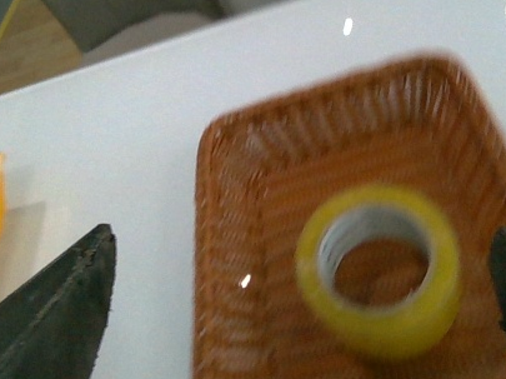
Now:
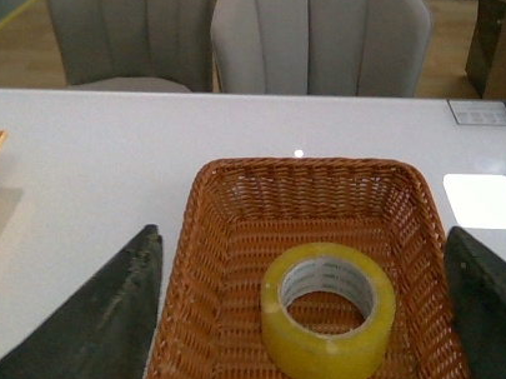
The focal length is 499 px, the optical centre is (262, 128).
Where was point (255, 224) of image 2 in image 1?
[282, 175]
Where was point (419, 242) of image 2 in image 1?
[473, 150]
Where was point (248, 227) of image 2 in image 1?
[275, 181]
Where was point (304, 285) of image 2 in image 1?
[349, 240]
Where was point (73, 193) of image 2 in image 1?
[92, 191]
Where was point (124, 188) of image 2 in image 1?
[141, 169]
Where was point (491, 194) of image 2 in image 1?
out of view
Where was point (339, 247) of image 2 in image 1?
[375, 188]
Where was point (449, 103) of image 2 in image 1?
out of view
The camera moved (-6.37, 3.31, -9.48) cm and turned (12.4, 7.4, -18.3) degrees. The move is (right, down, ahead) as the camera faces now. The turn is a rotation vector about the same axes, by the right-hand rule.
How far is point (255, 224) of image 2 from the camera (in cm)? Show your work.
Match in image 1: (282, 175)
Lens distortion: small
Without the rotation = (282, 175) rotated by (-12.4, -7.4, 18.3) degrees = (183, 280)
Shift in x = 183 - 255 = -72 px
Pixels from centre = 183 - 262 = -79 px
Depth = (focal length * move right - pixels from centre * move ahead) / shift = (499 * (-6.37) - (-79) * (-9.48)) / (-72) = (-3178.63 - 748.92) / (-72) = -3927.55 / (-72) = 54.5 cm
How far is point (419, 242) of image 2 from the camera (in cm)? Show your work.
Match in image 1: (473, 150)
Lens distortion: small
Without the rotation = (473, 150) rotated by (-12.4, -7.4, 18.3) degrees = (375, 312)
Shift in y = 312 - 242 = 70 px
Pixels from centre = 312 - 128 = 184 px
Depth = (focal length * move down - pixels from centre * move ahead) / shift = (499 * 3.31 - 184 * (-9.48)) / 70 = (1651.69 - (-1744.32)) / 70 = 3396.01 / 70 = 48.5 cm
